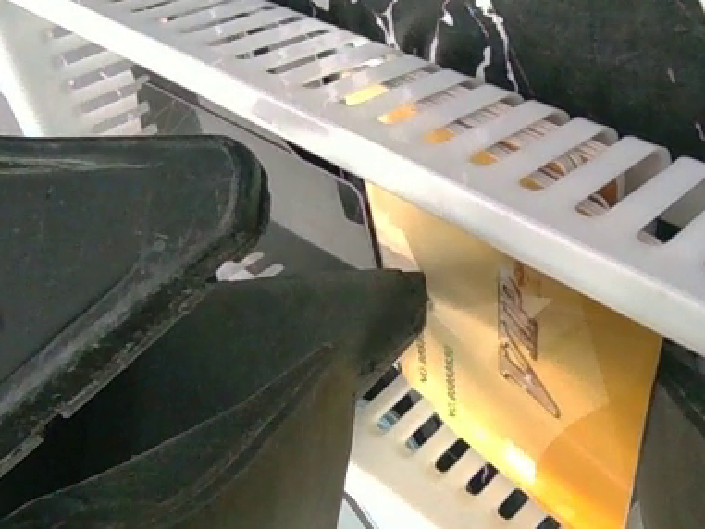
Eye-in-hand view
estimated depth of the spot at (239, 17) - 7 in
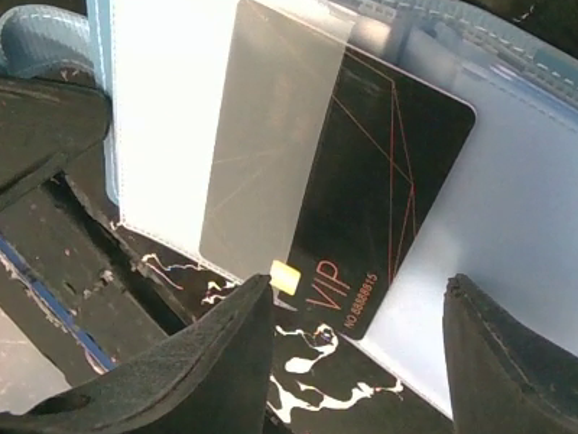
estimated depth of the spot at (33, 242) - 12 in
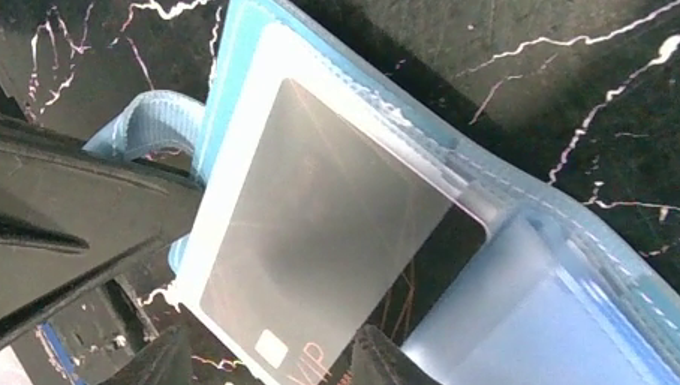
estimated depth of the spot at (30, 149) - 6 in
